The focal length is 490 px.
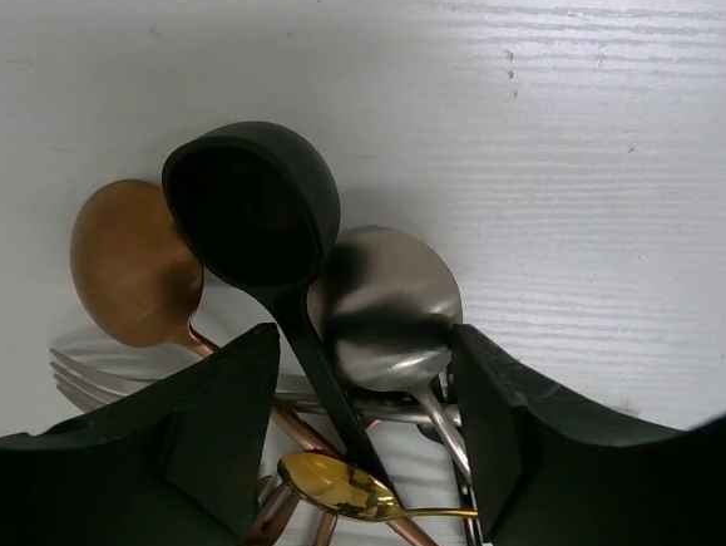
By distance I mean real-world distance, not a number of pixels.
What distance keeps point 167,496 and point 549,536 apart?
0.186 feet

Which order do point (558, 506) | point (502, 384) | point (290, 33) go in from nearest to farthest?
point (558, 506) → point (502, 384) → point (290, 33)

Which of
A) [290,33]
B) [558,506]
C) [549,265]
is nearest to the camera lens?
[558,506]

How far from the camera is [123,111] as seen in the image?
147 mm

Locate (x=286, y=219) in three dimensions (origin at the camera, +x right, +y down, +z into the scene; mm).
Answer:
(-21, -15, 135)

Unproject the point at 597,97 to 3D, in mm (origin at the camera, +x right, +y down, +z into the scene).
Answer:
(69, -52, 141)

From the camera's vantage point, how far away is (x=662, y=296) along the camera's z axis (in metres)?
0.17

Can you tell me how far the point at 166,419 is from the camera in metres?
0.08

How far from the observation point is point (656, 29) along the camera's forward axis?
134mm

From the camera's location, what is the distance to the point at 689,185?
0.15 m

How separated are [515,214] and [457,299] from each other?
34 millimetres

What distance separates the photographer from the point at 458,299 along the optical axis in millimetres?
148

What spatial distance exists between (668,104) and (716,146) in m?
0.02

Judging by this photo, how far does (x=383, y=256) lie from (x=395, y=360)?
0.102 feet

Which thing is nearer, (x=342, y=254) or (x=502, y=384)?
(x=502, y=384)

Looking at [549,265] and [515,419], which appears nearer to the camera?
[515,419]

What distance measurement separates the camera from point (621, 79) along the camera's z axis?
0.457 ft

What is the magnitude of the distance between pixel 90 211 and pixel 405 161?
96mm

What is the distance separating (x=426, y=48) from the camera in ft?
0.45

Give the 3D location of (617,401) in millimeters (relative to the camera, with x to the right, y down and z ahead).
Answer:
(97, 49, 182)

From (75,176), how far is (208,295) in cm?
5.4

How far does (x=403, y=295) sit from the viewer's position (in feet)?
0.47

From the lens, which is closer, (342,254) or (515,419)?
(515,419)
